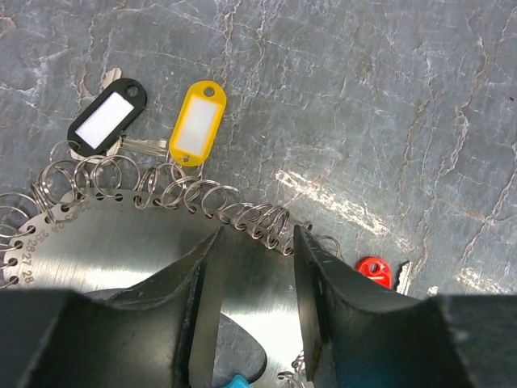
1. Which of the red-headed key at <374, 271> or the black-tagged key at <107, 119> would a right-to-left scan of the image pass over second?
the black-tagged key
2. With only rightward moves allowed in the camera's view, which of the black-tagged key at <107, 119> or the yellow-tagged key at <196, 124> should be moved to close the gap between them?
the black-tagged key
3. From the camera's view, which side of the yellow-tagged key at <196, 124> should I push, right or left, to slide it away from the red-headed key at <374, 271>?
right
